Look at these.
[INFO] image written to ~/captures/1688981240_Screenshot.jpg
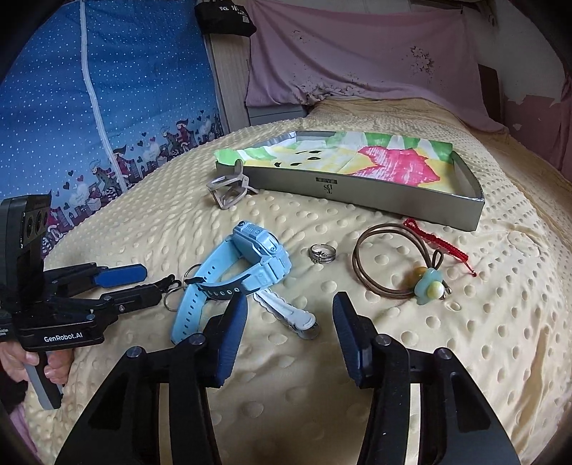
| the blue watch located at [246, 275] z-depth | 14.0 centimetres |
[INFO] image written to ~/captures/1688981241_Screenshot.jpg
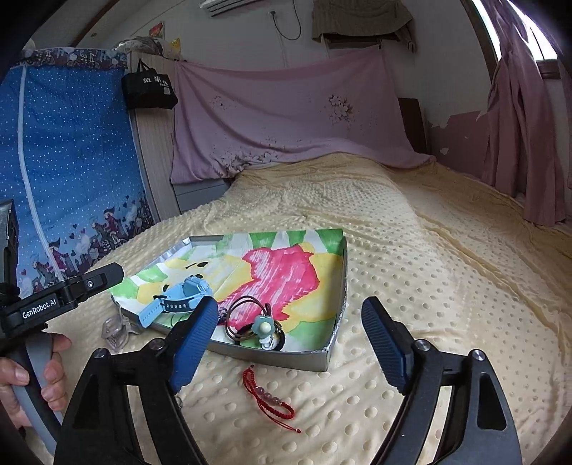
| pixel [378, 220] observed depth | 46.9 centimetres |
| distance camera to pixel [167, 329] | 21.3 centimetres |
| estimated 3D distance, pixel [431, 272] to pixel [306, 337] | 20.9 centimetres |
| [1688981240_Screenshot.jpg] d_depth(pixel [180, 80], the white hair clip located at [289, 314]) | 65.9 centimetres |
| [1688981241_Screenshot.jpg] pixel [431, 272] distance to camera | 27.4 centimetres |
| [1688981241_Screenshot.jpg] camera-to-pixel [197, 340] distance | 8.2 centimetres |
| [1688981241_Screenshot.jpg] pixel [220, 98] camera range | 141.6 centimetres |
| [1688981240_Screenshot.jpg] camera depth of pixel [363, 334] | 7.7 centimetres |
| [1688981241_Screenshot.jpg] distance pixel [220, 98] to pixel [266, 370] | 183.0 centimetres |
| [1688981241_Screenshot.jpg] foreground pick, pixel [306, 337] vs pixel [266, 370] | Pixel [266, 370] |
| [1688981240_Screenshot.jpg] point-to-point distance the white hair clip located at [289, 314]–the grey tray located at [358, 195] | 13.8 centimetres |
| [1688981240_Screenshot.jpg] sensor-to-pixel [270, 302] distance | 14.1 centimetres |
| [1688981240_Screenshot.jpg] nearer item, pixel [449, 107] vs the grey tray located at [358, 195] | The grey tray located at [358, 195] |
